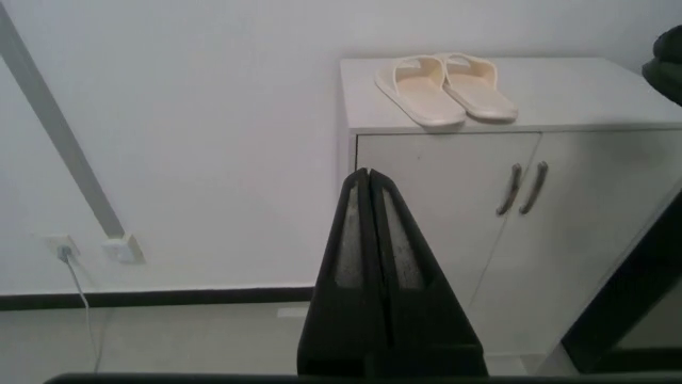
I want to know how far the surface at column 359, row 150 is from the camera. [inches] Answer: 14.1 in
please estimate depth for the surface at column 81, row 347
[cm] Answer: 78.4 cm
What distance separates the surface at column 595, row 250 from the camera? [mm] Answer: 497 mm
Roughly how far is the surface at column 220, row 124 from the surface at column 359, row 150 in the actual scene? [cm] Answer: 32.2 cm
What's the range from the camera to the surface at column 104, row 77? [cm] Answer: 52.2 cm
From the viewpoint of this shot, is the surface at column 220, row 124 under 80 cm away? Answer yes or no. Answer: yes
